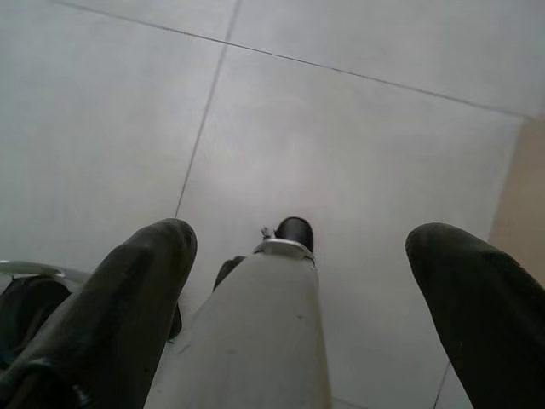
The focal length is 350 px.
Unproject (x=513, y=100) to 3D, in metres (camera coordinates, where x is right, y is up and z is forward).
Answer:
(0.410, 0.170, 0.584)

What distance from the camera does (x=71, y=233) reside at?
2.156 feet

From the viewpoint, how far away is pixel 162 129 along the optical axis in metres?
0.63

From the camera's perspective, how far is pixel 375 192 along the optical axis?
0.60m

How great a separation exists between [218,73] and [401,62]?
32.1 centimetres

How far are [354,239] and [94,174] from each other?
0.49 metres

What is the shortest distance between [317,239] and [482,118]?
1.151 feet

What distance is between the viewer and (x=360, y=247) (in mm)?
602

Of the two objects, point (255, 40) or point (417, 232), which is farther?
point (255, 40)

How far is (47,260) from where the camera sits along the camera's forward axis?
664 millimetres

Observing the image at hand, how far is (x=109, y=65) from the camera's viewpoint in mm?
644

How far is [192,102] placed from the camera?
627mm

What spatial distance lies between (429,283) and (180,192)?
582mm

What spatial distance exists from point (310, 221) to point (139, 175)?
0.33m

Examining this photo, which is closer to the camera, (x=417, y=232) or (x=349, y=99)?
(x=417, y=232)

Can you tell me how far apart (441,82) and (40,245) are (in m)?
0.80

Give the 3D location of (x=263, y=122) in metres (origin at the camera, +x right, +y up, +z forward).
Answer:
(-0.016, 0.139, 0.614)

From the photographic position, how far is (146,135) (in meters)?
0.64

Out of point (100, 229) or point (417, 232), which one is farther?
point (100, 229)

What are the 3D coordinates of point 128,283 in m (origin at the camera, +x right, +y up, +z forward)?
(-0.027, -0.016, 0.065)

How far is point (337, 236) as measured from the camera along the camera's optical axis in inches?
23.80
